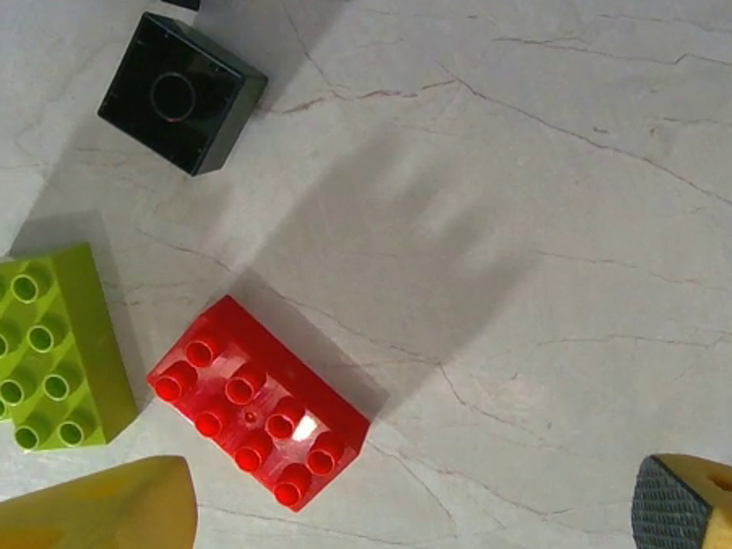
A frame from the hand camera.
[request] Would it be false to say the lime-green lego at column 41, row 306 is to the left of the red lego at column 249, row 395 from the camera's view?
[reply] No
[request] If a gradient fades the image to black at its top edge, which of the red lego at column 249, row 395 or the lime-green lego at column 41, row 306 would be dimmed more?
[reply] The lime-green lego
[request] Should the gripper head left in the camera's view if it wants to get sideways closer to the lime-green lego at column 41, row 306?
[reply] Yes
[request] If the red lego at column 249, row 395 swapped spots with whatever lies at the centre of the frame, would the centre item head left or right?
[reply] Left
